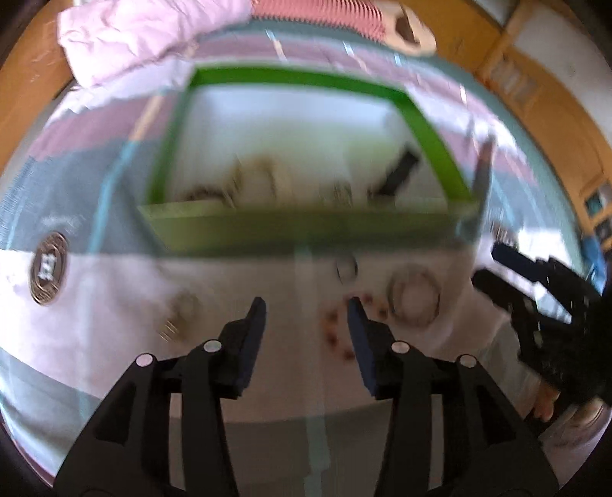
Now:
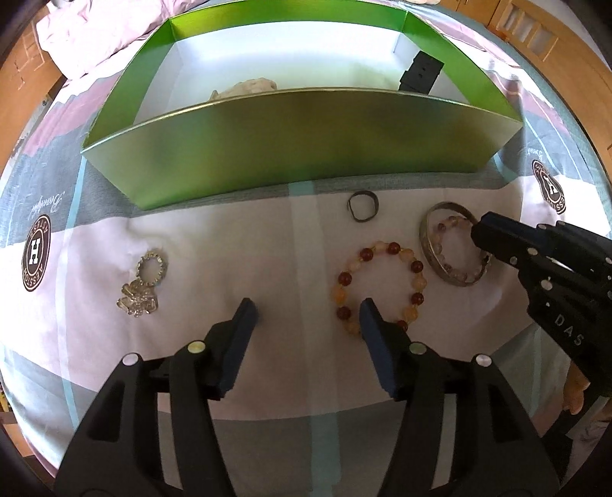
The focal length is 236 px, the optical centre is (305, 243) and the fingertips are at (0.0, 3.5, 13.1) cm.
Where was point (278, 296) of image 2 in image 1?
[283, 329]
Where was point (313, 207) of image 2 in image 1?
[310, 269]
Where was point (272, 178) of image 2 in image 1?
[279, 240]
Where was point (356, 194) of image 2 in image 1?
[342, 261]
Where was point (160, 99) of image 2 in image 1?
[188, 153]
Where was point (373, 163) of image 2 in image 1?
[357, 238]
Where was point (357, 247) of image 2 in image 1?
[341, 298]
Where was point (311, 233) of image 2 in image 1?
[308, 286]
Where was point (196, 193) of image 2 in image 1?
[219, 246]
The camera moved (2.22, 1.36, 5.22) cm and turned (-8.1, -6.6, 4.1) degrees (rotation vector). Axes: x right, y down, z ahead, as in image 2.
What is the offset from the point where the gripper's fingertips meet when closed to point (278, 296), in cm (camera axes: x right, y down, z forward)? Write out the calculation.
Match in image 1: (283, 329)
Lens distortion: small
With the camera's turn undone = (283, 329) rotated by (8.1, 6.6, -4.1) degrees = (315, 293)
Disparity in x = 315 - 278 = 37 px
Pixels from centre = 315 - 305 = 10 px
Depth = (focal length · move right - pixels from centre · move ahead) / disparity = (236 · 2.22 - 10 · 5.22) / 37 = (523.92 - 52.2) / 37 = 471.72 / 37 = 12.7 cm
Right of the camera = (x - centre x) · depth / focal length = (278 - 305) · 12.7 / 236 = -1.5 cm
Down from the camera = (y - centre y) · depth / focal length = (296 - 243) · 12.7 / 236 = 2.9 cm
From the fingertips = (right, down, depth) - fingertips = (-1.5, 2.9, 12.7) - (0.0, 3.5, 13.1) = (-1.5, -0.6, -0.4) cm
Between the fingers? yes
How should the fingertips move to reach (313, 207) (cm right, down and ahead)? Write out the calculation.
Match in image 1: (310, 269)
Lens distortion: small
With the camera's turn undone = (310, 269) rotated by (8.1, 6.6, -4.1) degrees = (338, 234)
Disparity in y = 234 - 207 = 27 px
Pixels from centre = 234 - 243 = -9 px
Depth = (focal length · move down - pixels from centre · move ahead) / disparity = (236 · 1.36 - (-9) · 5.22) / 27 = (320.96 - (-46.98)) / 27 = 367.94 / 27 = 13.6 cm
Right of the camera = (x - centre x) · depth / focal length = (313 - 305) · 13.6 / 236 = 0.5 cm
Down from the camera = (y - centre y) · depth / focal length = (207 - 243) · 13.6 / 236 = -2.1 cm
From the fingertips = (right, down, depth) - fingertips = (0.5, -2.1, 13.6) - (0.0, 3.5, 13.1) = (0.5, -5.6, 0.5) cm
Between the fingers? no
